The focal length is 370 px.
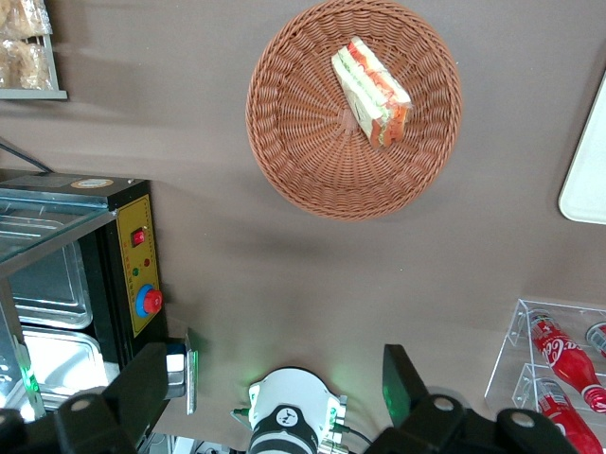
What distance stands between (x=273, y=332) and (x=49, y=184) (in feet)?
1.502

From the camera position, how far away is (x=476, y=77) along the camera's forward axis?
1.688ft

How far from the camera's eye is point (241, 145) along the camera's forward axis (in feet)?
1.949

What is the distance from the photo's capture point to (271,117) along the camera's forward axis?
55.1 centimetres

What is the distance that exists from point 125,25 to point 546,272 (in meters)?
0.773

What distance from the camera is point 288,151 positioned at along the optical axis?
574 millimetres

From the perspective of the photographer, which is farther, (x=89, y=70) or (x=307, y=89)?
(x=89, y=70)

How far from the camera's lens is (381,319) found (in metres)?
0.675

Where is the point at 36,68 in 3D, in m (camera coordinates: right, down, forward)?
(-0.415, -0.252, 0.564)

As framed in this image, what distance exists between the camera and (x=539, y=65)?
0.500m

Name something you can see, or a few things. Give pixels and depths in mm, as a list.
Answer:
- control box (143, 255): 625 mm

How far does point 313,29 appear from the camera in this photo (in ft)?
1.606

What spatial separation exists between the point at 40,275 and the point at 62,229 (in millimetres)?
240

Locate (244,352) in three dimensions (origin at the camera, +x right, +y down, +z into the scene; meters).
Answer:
(-0.123, 0.245, 0.746)

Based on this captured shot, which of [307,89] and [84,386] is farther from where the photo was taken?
[84,386]

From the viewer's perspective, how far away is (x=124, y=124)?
1.993 feet

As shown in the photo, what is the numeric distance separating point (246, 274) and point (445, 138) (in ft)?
1.332

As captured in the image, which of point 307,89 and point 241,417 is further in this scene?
point 241,417
